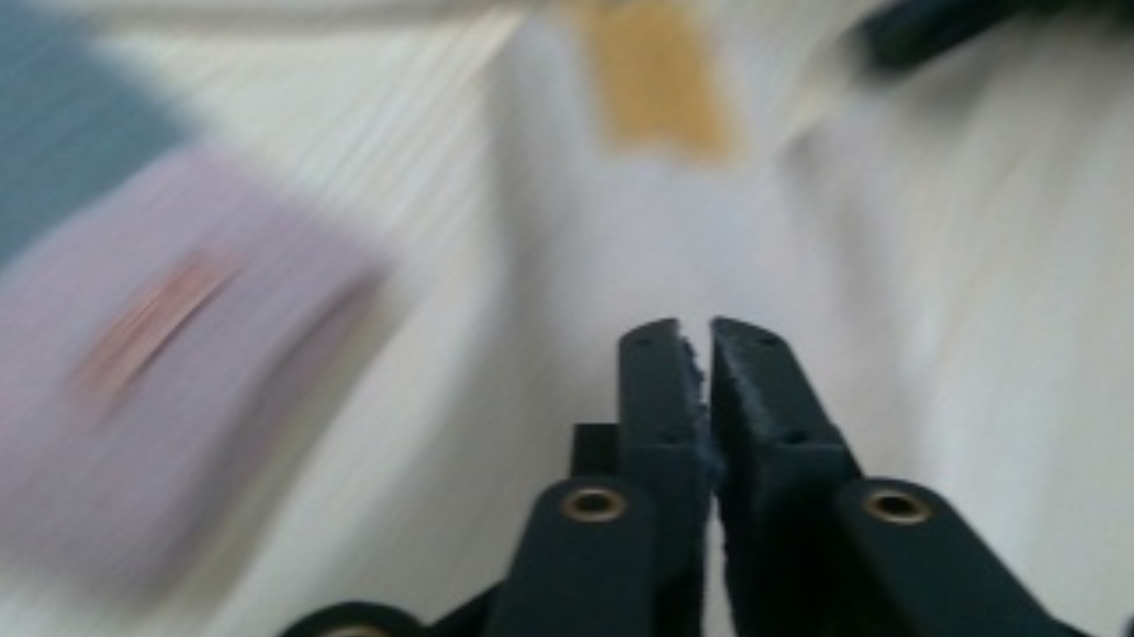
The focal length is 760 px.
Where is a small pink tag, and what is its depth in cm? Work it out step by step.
Pixel: (180, 292)
Endpoints: (91, 387), (210, 259)
Apparent size = √((210 − 91)² + (387 − 259)²) = 175 px
True size ≈ 3.1 cm
Distance from the camera = focal length × true size ÷ apparent size = 760 × 3.1 ÷ 175 = 13.5 cm
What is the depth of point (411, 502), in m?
0.147
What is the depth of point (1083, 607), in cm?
17.0
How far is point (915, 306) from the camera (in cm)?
19.6
